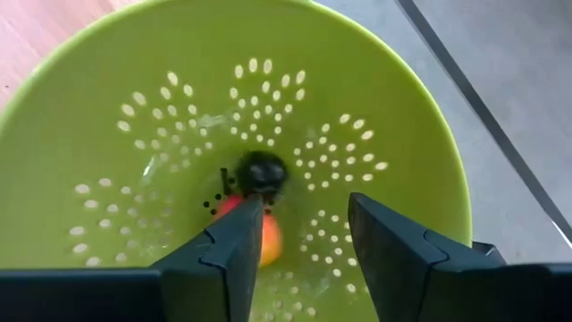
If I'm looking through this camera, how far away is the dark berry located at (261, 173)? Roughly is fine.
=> about 15 centimeters
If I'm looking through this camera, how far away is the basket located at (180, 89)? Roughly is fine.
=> about 12 centimeters
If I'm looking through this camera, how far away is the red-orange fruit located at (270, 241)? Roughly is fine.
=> about 15 centimeters
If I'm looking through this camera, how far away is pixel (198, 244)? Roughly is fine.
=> about 7 centimeters
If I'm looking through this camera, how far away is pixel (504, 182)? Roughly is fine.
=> about 132 centimeters
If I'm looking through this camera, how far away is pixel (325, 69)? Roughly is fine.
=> about 12 centimeters
